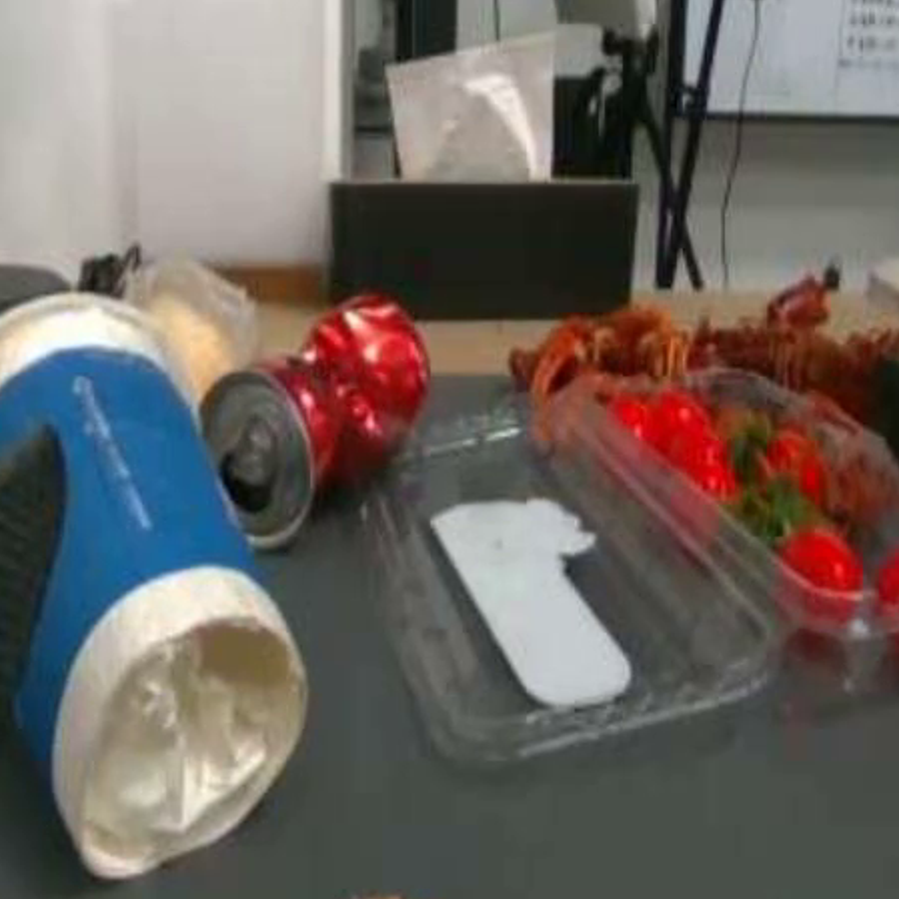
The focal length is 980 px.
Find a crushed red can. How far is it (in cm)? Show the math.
Position in the image: (305, 421)
Endpoints: (285, 358), (362, 480)
Apparent size = sqrt((362 - 285)**2 + (480 - 358)**2) = 144 px
Real size ~ 5.7 cm
Depth = focal length * real size / apparent size = 980 * 5.7 / 144 = 38.8 cm
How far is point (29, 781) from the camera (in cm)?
25.1
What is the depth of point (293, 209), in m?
0.78
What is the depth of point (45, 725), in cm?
22.0
